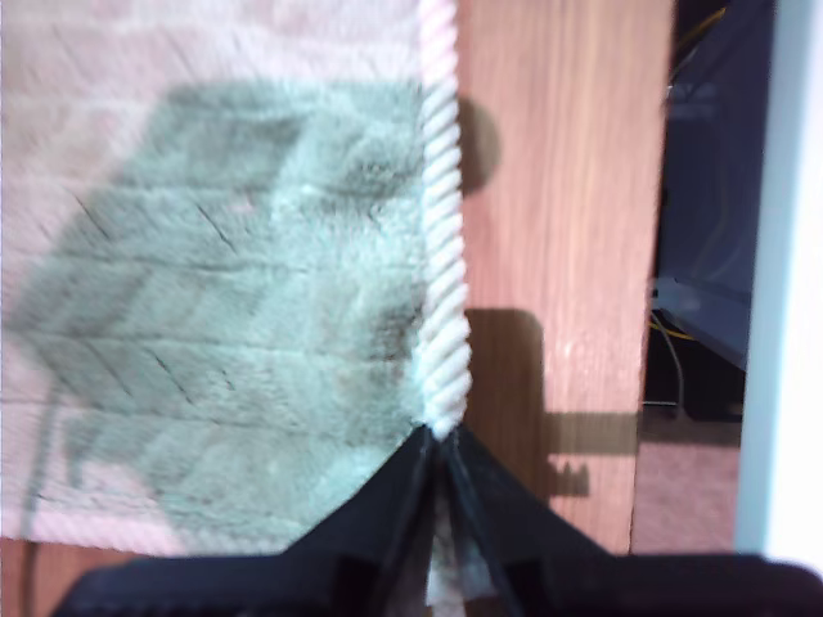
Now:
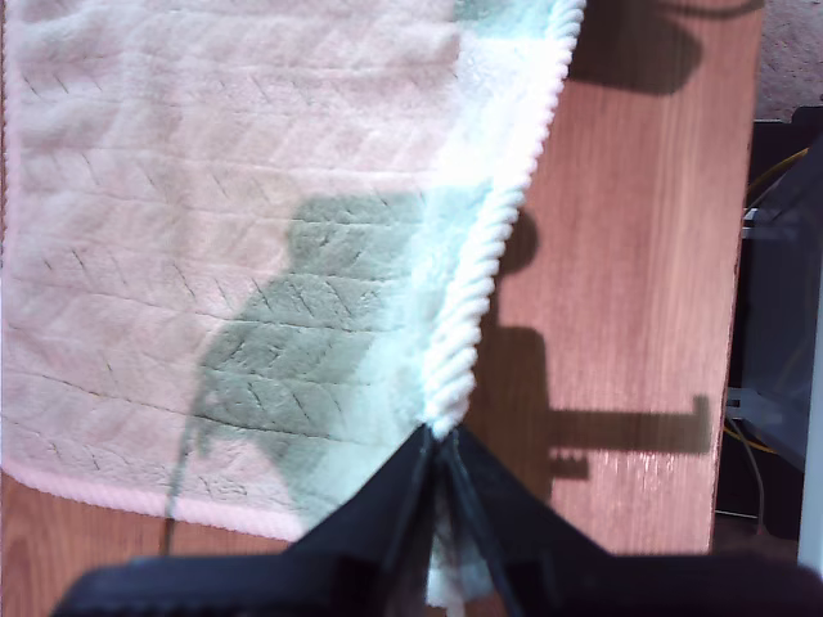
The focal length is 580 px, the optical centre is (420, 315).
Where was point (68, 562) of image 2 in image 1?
out of view
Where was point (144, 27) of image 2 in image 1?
out of view
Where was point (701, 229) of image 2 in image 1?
[623, 82]
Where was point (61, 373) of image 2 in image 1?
out of view
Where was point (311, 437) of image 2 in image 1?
[133, 411]
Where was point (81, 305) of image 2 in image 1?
out of view
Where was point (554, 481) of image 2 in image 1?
hidden
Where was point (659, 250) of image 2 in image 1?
[569, 116]
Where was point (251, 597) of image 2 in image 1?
on the gripper
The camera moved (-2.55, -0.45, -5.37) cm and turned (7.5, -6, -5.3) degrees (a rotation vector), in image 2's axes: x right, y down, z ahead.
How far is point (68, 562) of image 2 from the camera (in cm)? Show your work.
Same point in image 1: out of view, so can't triangulate
Depth ≈ 25.5 cm
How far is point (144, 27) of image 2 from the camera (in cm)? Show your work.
Same point in image 1: out of view, so can't triangulate
Depth ≈ 25.6 cm
